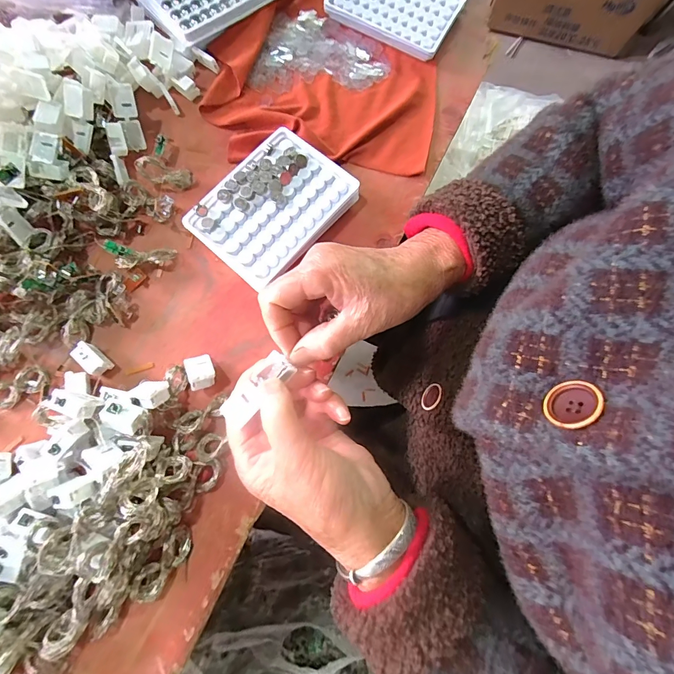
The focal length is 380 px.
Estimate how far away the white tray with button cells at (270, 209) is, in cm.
34.4
